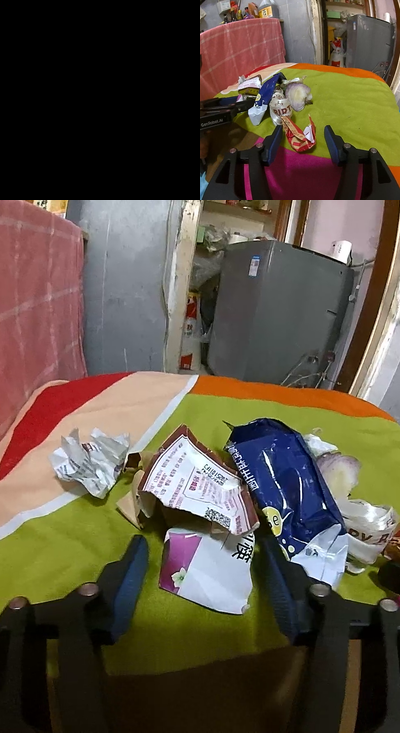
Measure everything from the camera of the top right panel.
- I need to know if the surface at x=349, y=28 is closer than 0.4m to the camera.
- no
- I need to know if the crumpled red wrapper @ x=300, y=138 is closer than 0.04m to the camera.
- no
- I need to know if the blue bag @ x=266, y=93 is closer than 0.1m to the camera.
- no
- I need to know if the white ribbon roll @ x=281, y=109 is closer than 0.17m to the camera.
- yes
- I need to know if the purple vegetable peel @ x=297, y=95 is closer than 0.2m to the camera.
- yes
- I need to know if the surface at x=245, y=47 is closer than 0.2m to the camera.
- no
